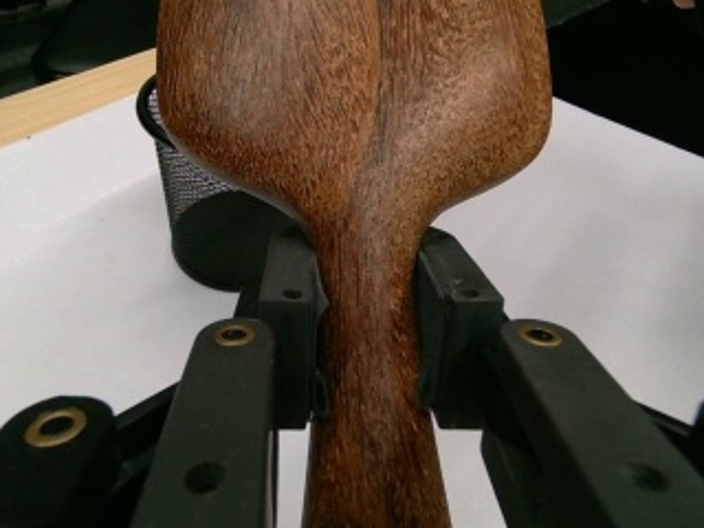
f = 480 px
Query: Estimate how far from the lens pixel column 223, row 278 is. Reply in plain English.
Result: 10.6 in from the camera.
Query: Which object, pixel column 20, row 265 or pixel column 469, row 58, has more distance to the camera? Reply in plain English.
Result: Pixel column 20, row 265, I'd say.
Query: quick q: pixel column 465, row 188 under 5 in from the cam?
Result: Yes.
